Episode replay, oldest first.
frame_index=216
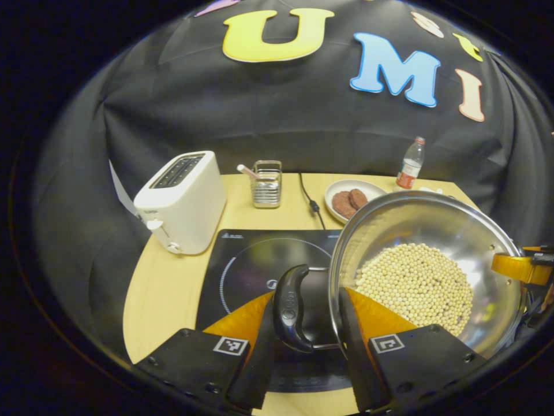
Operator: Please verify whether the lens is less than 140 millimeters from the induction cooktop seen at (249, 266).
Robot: nope
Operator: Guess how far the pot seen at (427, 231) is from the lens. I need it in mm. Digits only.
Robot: 204
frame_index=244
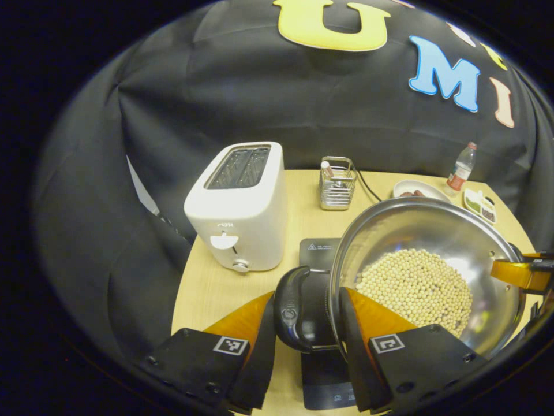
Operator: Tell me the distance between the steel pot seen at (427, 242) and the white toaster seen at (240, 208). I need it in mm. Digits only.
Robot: 276
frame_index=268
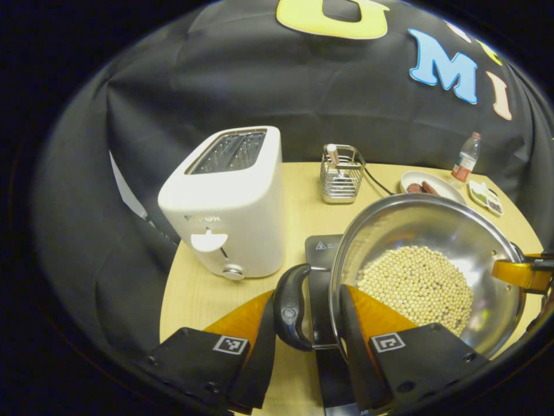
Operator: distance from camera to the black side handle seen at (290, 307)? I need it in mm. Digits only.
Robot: 108
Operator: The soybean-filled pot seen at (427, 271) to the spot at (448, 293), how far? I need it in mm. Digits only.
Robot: 52
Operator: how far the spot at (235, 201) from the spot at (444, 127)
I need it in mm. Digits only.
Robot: 719
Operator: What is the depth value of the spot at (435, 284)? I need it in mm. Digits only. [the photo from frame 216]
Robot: 154
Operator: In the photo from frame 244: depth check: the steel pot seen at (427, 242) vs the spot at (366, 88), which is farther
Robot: spot at (366, 88)
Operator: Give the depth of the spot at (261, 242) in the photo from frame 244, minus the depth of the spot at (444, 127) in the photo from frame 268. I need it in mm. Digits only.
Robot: -112
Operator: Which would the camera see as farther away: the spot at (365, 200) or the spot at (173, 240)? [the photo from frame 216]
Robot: spot at (365, 200)
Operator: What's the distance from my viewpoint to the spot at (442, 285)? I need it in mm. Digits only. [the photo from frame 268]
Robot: 148
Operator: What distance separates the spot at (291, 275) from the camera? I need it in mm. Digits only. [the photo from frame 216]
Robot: 138
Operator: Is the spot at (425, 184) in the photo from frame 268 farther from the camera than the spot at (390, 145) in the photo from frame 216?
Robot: nope
